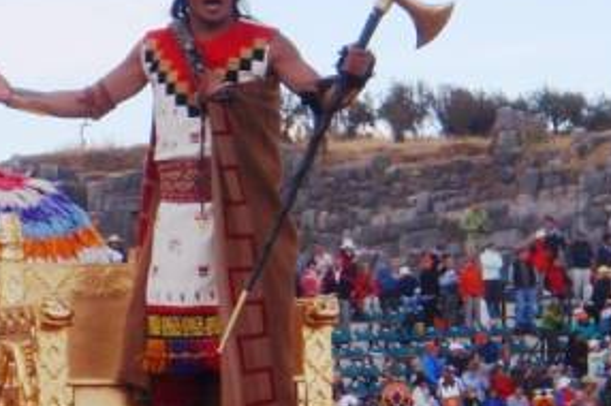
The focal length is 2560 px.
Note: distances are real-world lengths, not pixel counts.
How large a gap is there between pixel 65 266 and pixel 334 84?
2.43m

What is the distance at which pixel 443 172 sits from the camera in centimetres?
5396

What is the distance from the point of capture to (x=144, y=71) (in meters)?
11.2

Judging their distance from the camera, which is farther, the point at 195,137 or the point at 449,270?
the point at 449,270

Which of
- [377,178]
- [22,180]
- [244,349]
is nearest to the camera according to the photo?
[244,349]

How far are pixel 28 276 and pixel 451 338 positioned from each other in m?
23.8

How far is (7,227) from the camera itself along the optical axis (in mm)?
12236

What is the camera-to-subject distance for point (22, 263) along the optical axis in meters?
12.1

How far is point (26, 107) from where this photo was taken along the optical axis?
1141 cm

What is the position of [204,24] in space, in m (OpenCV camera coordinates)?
(-0.44, -0.77, 11.10)

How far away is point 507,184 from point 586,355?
1900 centimetres

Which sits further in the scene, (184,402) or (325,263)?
(325,263)

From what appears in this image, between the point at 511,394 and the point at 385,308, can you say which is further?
the point at 385,308

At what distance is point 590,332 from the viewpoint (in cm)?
3467

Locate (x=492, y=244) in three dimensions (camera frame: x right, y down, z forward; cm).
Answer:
(348, 78, 4772)

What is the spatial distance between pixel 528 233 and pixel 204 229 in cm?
3761

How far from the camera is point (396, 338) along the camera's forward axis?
3606 centimetres

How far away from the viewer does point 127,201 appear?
167 ft

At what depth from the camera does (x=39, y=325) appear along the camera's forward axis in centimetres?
1157

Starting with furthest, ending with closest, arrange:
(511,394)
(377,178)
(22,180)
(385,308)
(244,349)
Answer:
(377,178) > (385,308) > (511,394) > (22,180) > (244,349)

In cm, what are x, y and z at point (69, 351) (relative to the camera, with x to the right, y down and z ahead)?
(-108, 68, 1165)

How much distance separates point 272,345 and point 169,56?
134 cm

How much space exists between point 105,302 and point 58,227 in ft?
3.43
